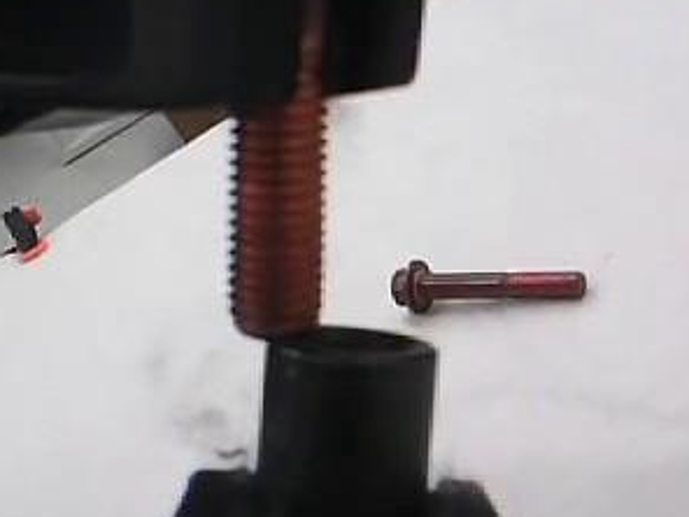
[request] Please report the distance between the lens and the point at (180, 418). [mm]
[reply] The depth is 439 millimeters.
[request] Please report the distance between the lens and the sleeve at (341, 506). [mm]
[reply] The sleeve at (341, 506) sits about 106 millimeters away.
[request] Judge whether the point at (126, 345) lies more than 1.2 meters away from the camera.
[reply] nope
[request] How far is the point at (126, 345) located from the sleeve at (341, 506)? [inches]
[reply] ~16.1 inches
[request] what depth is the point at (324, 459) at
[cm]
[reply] 10.6 centimeters from the camera.
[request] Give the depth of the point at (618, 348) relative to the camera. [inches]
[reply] 13.9 inches.
